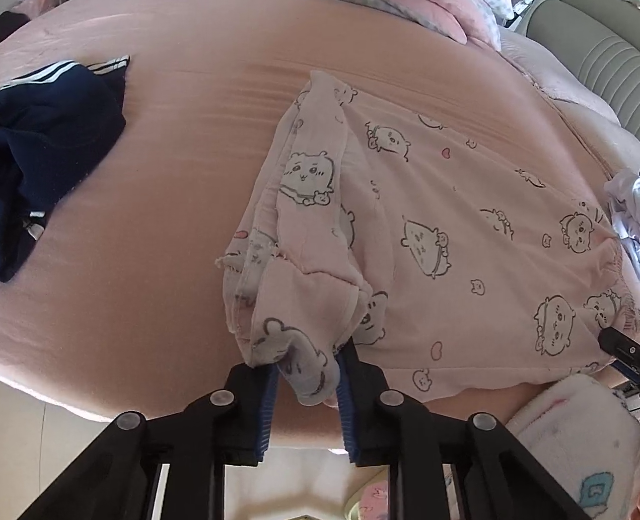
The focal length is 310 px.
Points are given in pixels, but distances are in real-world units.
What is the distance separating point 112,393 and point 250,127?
0.683 feet

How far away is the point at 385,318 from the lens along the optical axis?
14.1cm

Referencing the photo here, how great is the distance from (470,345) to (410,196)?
10.2 cm

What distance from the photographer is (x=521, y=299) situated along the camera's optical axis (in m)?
0.162

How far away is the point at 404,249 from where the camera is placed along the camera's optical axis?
0.163 metres

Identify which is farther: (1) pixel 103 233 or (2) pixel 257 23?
(2) pixel 257 23

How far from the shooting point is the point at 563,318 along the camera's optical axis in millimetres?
154

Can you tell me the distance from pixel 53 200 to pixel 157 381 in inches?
5.40

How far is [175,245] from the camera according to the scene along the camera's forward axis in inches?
6.21

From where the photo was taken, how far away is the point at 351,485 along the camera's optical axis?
469mm

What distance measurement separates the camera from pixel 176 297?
14.3cm

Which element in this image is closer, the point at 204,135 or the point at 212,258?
the point at 212,258

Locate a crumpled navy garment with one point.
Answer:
[7,175]

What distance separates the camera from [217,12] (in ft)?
1.328

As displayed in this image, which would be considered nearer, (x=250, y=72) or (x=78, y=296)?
(x=78, y=296)

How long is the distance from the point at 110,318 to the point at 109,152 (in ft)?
0.446

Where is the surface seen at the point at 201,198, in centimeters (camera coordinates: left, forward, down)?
(7.3, 17.8, -3.8)

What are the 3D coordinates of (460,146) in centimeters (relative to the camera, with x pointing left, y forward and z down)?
(-11.9, 22.9, -9.4)

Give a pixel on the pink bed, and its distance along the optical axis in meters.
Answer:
(157,266), 0.149 meters
